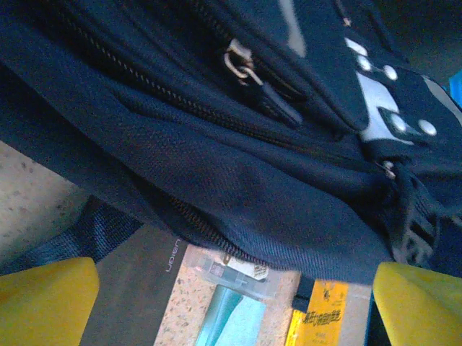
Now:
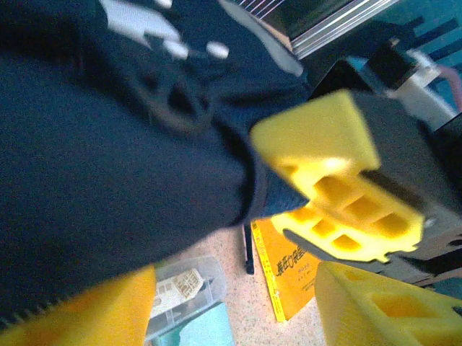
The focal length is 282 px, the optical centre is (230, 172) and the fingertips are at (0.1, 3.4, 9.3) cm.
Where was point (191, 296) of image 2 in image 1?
[257, 278]
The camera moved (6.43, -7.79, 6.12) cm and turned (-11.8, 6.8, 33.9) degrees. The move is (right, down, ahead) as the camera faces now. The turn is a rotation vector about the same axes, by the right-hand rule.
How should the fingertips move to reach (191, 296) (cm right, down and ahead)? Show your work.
In image 1: (257, 278)
Lens distortion: small
Without the rotation = (257, 278) rotated by (11.8, -6.8, -33.9) degrees = (260, 196)
Shift in y = 196 - 296 = -100 px
Pixels from centre = 196 - 172 = 24 px
Depth = (focal length * move down - pixels from centre * move ahead) / shift = (282 * (-7.79) - 24 * 6.12) / (-100) = (-2196.78 - 146.88) / (-100) = -2343.66 / (-100) = 23.4 cm
Right of the camera = (x - centre x) * depth / focal length = (191 - 230) * 23.4 / 282 = -3.2 cm
Down from the camera = (y - centre y) * depth / focal length = (296 - 172) * 23.4 / 282 = 10.3 cm
From the fingertips = (right, down, depth) - fingertips = (-3.2, 10.3, 23.4) - (0.1, 3.4, 9.3) = (-3.3, 6.9, 14.1) cm
Is that point where the fingertips would close? no
